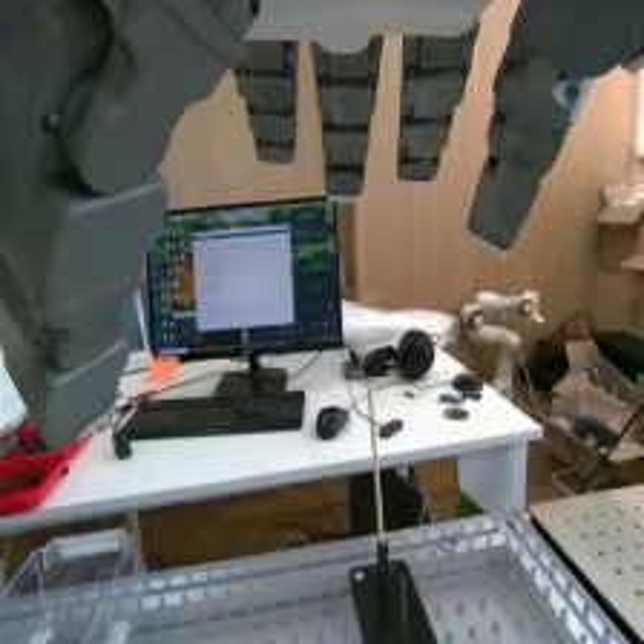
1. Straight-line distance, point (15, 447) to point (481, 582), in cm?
Approximately 97.3 centimetres.
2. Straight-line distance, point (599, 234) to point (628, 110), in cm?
Approximately 70.9 centimetres.
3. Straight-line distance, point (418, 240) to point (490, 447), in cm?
Approximately 202.2 centimetres.
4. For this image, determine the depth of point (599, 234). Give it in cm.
I'd estimate 301.2 centimetres.
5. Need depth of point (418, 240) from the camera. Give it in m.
Depth: 2.737 metres.
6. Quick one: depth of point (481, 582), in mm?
That's 434 millimetres.
